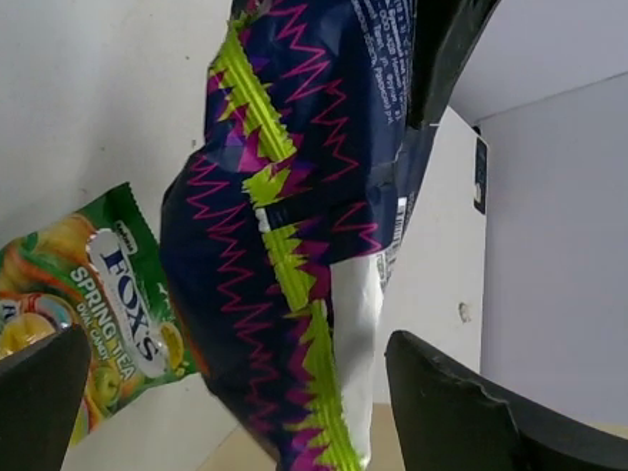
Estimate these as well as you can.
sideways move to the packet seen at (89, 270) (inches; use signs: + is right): -3.6
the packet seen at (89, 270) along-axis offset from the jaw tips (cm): 12.5
